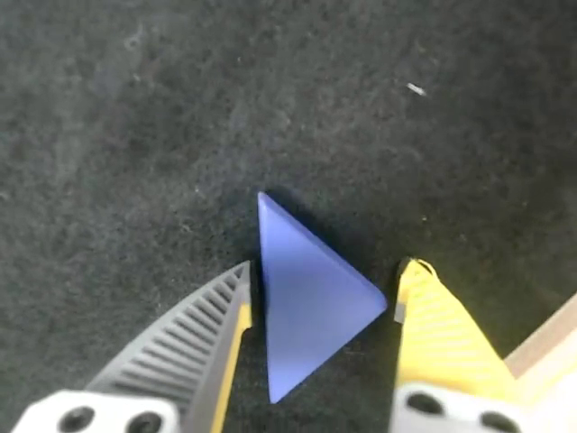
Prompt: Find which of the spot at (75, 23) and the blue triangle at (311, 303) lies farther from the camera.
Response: the blue triangle at (311, 303)

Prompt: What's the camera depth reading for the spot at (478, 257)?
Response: 11 cm

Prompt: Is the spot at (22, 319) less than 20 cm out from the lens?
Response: yes

